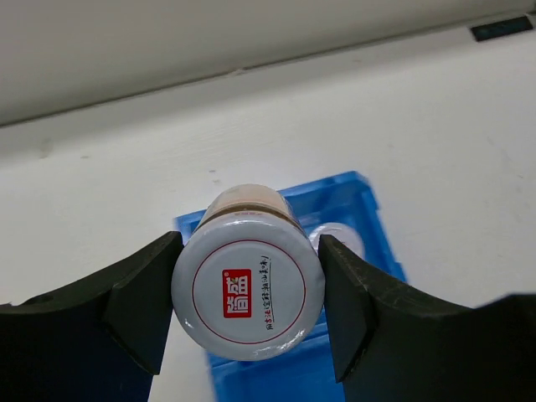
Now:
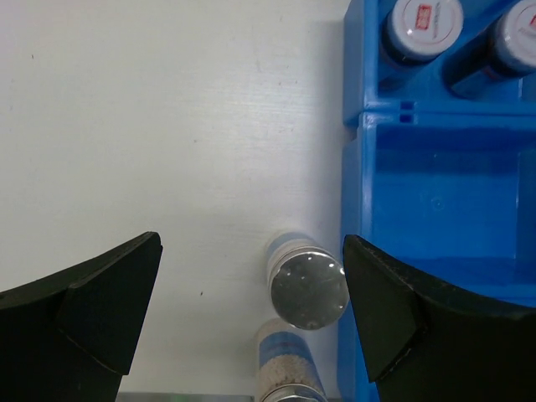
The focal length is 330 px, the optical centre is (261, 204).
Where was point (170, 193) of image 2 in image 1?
out of view
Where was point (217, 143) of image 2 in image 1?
hidden
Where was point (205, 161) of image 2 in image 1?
out of view
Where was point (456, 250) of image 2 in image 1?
out of view
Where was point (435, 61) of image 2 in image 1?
hidden
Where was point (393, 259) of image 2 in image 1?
on the gripper
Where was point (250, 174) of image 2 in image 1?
out of view
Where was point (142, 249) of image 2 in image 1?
on the gripper
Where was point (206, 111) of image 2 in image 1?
hidden
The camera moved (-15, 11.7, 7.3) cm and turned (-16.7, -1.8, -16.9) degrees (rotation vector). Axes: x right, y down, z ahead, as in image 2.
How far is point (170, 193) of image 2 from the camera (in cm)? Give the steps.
Same point in image 1: out of view, so can't triangulate
Estimated depth ≈ 37.6 cm
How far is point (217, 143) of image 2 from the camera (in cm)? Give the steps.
Same point in image 1: hidden, so can't triangulate
Estimated depth ≈ 37.5 cm
